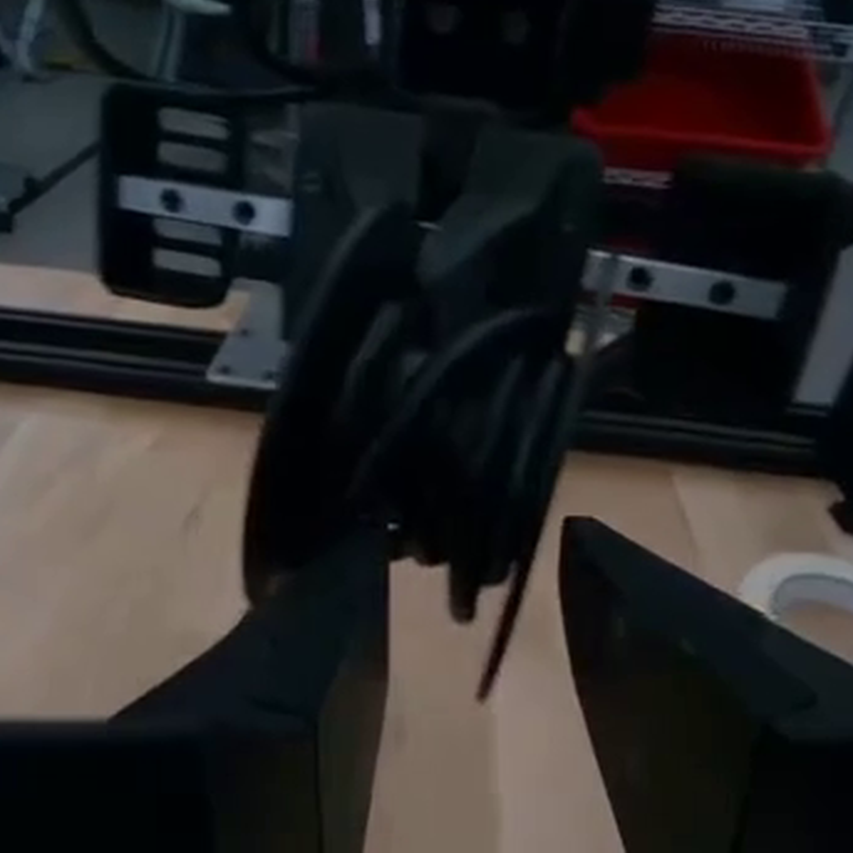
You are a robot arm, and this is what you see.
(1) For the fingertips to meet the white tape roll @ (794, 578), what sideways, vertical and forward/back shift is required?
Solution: Right by 212 millimetres / down by 186 millimetres / forward by 295 millimetres
